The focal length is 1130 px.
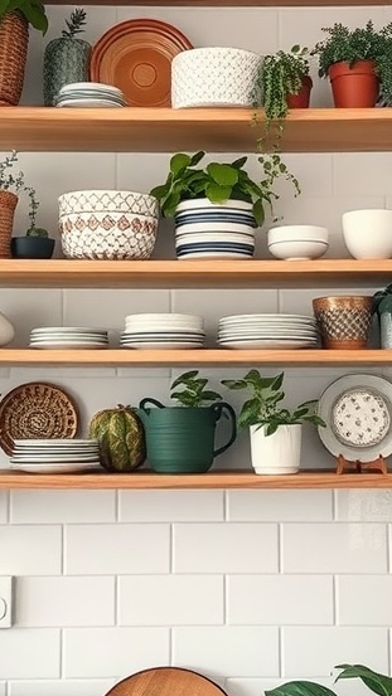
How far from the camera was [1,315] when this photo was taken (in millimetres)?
2128

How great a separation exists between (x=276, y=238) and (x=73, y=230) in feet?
1.21

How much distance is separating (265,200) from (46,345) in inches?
21.1

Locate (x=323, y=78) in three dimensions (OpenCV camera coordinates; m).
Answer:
(0.26, -0.54, 2.28)

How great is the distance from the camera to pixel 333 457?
7.22 ft

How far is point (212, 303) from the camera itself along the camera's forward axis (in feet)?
7.41

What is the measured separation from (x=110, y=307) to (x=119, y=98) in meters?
0.41

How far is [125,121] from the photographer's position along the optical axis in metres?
2.05

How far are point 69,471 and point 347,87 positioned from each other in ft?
2.89

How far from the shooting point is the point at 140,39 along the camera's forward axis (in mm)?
2248

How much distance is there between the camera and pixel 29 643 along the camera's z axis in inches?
86.9

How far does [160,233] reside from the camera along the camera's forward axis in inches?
89.0

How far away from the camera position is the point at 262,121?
6.69 feet

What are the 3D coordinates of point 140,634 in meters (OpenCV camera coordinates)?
(-0.11, 0.57, 2.20)

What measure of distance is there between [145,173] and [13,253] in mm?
339

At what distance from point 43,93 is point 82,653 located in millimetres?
1118

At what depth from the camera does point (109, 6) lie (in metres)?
2.31

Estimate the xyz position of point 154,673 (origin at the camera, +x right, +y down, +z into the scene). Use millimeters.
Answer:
(-81, 633, 2162)
